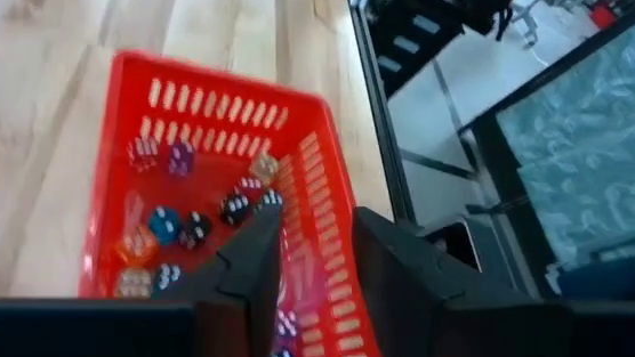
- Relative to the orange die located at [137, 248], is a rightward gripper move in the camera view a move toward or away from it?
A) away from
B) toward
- A
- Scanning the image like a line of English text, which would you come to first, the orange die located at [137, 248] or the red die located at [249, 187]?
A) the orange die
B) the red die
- A
